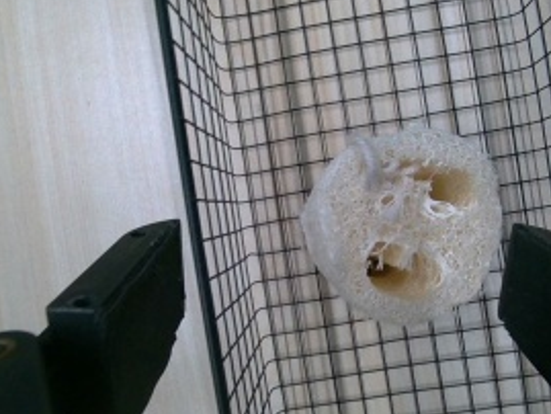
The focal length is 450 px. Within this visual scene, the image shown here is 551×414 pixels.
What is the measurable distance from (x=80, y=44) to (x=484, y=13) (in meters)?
0.199

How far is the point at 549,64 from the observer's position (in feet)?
0.665

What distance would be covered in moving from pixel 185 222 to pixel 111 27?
10.5 cm

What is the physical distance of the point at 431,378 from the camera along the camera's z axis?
0.692ft

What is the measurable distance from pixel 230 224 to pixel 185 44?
0.093m

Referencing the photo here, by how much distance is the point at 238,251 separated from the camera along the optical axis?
222 millimetres

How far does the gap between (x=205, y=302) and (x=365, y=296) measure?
0.050 m

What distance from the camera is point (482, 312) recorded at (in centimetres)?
20.8

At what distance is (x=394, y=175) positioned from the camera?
13.1cm

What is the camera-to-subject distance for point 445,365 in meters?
0.210

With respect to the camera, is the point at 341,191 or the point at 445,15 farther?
the point at 445,15

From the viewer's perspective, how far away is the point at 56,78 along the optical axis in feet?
0.763

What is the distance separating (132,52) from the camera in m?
0.228

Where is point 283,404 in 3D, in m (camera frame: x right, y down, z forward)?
(0.004, 0.098, 0.219)

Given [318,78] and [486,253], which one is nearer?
[486,253]

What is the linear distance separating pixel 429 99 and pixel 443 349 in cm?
12.1

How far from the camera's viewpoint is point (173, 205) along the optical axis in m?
0.226

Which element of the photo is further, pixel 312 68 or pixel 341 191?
pixel 312 68

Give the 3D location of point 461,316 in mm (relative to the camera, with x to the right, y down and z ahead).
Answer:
(90, 53, 209)

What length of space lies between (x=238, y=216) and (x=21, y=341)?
16.0 cm

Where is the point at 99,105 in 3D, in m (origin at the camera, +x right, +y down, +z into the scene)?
(-0.089, -0.051, 0.230)
